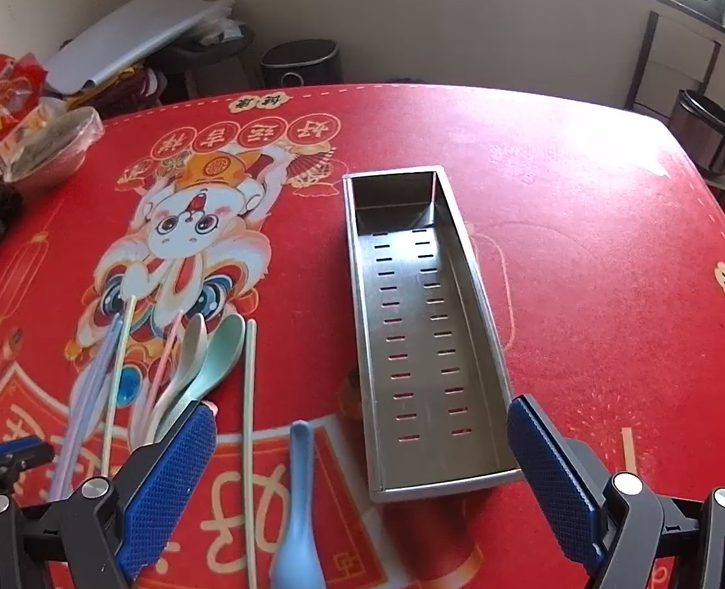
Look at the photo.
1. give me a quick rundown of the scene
A long slotted tray sits empty on a table with a festive cartoon print. Several spoons and chopsticks lie to its left, and a bowl in clear wrap is near the table's left edge. Two gripper fingers show at the bottom of the view.
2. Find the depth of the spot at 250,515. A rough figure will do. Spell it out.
Two hundred twenty-eight millimetres.
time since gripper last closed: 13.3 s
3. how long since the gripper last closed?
It last closed 13.3 s ago.
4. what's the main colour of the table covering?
It's mostly red.
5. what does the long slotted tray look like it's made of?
shiny metal, likely stainless steel
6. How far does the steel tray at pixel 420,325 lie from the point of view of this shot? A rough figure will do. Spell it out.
Three hundred nine millimetres.
